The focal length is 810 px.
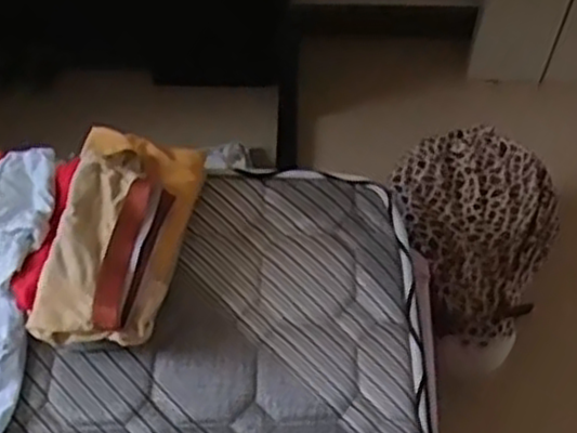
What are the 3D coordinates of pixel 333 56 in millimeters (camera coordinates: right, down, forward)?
(108, -379, 1910)

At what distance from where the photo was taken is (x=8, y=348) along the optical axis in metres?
0.943

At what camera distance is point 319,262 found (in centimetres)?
102.4

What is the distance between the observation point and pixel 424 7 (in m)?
1.732

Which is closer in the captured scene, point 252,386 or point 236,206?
point 252,386

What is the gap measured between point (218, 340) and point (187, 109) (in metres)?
0.917

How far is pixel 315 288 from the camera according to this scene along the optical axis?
3.308 feet

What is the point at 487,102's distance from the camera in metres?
1.895

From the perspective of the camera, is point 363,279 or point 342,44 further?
point 342,44

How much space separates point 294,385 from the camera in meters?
0.944

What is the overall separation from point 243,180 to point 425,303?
1.214ft

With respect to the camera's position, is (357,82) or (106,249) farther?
(357,82)

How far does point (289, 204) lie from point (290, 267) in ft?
0.298

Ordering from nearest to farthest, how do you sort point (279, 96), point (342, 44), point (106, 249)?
point (106, 249) < point (279, 96) < point (342, 44)

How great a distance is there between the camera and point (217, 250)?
1.028 m

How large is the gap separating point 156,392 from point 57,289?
16.4cm

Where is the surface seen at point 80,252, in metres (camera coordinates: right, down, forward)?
(-0.236, 0.041, 0.919)

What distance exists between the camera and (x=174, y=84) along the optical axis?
176.0cm

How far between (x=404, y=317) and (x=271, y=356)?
0.565ft

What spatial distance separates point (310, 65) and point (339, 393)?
45.28 inches

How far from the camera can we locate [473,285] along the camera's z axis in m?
1.245

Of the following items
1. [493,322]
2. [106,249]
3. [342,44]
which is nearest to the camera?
[106,249]

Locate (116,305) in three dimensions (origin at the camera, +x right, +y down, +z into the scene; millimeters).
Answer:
(-190, 98, 891)
